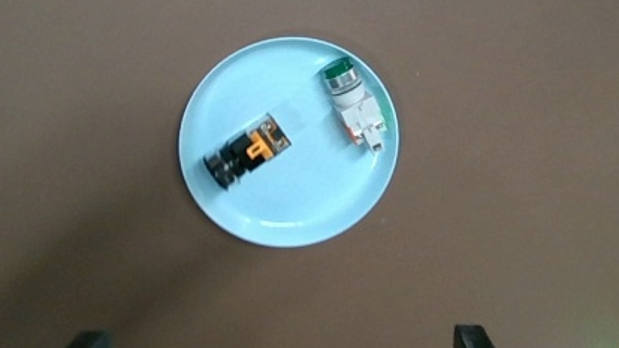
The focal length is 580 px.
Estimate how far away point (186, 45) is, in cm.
46.7
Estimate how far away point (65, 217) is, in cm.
48.9
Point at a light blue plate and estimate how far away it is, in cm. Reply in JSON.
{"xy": [310, 193], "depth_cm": 51.7}
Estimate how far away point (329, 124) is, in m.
0.503
